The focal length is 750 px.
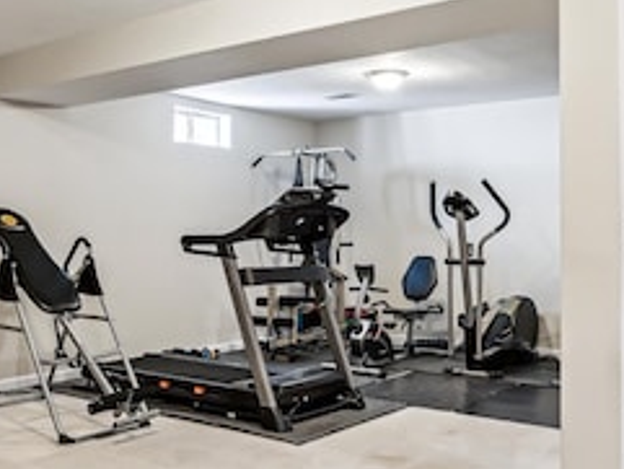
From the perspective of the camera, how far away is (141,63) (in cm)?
448

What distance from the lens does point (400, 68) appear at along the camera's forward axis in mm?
5923

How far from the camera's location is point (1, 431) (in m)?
4.34

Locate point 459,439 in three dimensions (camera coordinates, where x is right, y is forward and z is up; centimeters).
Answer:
(80, 423, -114)

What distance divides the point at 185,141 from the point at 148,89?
73.3 inches

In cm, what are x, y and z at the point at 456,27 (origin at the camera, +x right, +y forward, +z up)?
(70, 380, 103)

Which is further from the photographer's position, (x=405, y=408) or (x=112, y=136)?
(x=112, y=136)

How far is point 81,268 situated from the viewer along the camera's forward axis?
5464mm

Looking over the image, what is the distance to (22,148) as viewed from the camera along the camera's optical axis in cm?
564

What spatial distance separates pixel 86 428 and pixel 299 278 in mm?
1613

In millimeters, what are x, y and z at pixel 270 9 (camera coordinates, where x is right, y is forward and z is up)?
(-230, 3922, 1174)

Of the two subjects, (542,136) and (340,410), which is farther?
(542,136)

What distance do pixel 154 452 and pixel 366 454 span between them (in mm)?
1122

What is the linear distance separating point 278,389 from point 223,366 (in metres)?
0.87

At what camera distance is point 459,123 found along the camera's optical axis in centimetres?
778

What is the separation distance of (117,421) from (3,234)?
1.42 metres

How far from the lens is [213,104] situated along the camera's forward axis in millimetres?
7364

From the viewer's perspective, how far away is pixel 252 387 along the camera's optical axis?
15.3ft

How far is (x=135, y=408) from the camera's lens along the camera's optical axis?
4628mm

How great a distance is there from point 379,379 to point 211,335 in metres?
2.01
